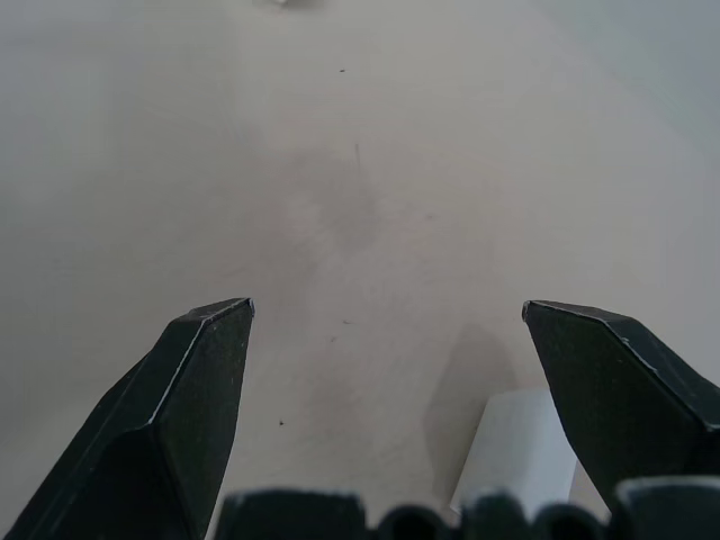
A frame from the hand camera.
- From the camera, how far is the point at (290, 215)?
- Approximately 0.186 metres.
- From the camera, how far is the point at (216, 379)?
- Approximately 0.078 metres.
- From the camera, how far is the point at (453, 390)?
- Approximately 0.176 metres.
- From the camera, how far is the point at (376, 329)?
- Approximately 0.176 metres.
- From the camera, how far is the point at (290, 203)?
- Approximately 0.189 metres.
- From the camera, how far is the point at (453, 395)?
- Approximately 0.175 metres.
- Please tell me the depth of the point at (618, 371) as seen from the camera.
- 0.070 metres or so.
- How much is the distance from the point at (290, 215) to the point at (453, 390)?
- They're about 0.097 metres apart.
